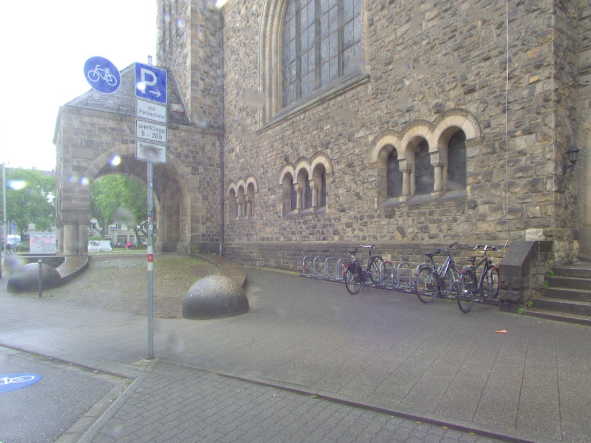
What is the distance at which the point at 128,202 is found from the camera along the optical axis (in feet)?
246

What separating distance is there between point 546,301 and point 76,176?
58.0 ft

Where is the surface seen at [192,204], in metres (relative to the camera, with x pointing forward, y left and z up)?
(19.87, 5.16, 0.82)

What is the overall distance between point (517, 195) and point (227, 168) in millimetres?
15044

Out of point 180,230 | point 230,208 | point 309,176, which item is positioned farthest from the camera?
point 180,230

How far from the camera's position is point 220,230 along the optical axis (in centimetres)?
2059

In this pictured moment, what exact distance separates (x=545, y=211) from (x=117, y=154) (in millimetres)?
17004

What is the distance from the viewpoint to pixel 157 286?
11.1 meters

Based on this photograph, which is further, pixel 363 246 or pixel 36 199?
pixel 36 199

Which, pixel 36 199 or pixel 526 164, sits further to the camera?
pixel 36 199

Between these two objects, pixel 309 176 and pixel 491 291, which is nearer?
pixel 491 291

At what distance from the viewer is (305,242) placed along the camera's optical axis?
14.3m

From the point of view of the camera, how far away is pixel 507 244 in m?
7.88

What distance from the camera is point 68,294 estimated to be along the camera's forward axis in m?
10.5

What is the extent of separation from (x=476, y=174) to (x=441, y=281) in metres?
2.44

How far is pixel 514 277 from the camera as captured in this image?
6575 mm

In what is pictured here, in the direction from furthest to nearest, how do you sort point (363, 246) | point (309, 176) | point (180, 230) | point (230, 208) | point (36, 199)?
point (36, 199) → point (180, 230) → point (230, 208) → point (309, 176) → point (363, 246)

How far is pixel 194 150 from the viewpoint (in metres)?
20.0

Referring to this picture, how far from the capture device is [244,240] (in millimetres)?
18524

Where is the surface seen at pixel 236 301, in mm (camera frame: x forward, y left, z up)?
(7409, 1120, -1460)

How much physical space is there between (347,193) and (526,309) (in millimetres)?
6722

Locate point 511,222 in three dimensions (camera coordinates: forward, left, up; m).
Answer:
(7.88, -4.43, -0.03)

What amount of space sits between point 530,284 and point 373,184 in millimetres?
5528
